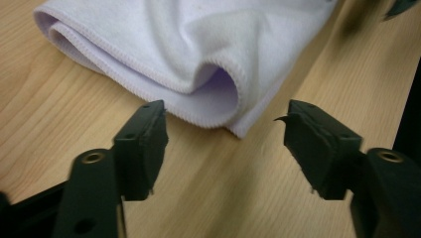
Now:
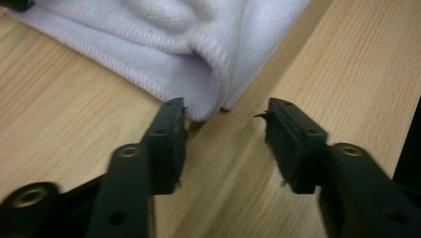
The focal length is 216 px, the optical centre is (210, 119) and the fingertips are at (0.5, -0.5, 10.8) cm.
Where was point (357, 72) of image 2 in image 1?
[346, 107]
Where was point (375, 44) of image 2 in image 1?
[359, 84]
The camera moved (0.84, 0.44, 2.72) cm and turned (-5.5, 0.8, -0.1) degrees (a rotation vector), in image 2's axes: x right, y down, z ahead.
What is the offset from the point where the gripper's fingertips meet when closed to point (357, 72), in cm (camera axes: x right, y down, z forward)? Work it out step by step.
In image 1: (346, 107)
Lens distortion: small
Corrected for the turn = (346, 107) rotated by (5.5, -0.8, 0.1) degrees = (343, 86)
Parallax in x = 343 − 357 = -14 px
Pixels from centre = 343 − 210 = 133 px
Depth = (focal length × move right − pixels from centre × move ahead) ÷ parallax = (216 × 0.84 − 133 × 2.72) ÷ (-14) = (181.44 − 361.76) ÷ (-14) = -180.32 ÷ (-14) = 12.9 cm
Right of the camera = (x − centre x) × depth ÷ focal length = (357 − 210) × 12.9 ÷ 216 = 8.8 cm
Down from the camera = (y − centre y) × depth ÷ focal length = (72 − 119) × 12.9 ÷ 216 = -2.8 cm
Offset = (right, down, depth) − fingertips = (8.8, -2.8, 12.9) − (0.5, -0.5, 10.8) = (8.3, -2.3, 2.1) cm
Would the fingertips close on that exact spot? no
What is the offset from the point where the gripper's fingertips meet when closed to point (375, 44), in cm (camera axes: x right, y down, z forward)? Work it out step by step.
In image 1: (359, 84)
Lens distortion: small
Corrected for the turn = (359, 84) rotated by (5.5, -0.8, 0.1) degrees = (358, 63)
Parallax in y = 63 − 44 = 19 px
Pixels from centre = 63 − 119 = -56 px
Depth = (focal length × move down − pixels from centre × move ahead) ÷ parallax = (216 × 0.44 − (-56) × 2.72) ÷ 19 = (95.04 − (-152.32)) ÷ 19 = 247.36 ÷ 19 = 13.0 cm
Right of the camera = (x − centre x) × depth ÷ focal length = (375 − 210) × 13.0 ÷ 216 = 9.9 cm
Down from the camera = (y − centre y) × depth ÷ focal length = (44 − 119) × 13.0 ÷ 216 = -4.5 cm
Offset = (right, down, depth) − fingertips = (9.9, -4.5, 13.0) − (0.5, -0.5, 10.8) = (9.4, -4.0, 2.2) cm
Would the fingertips close on that exact spot? no
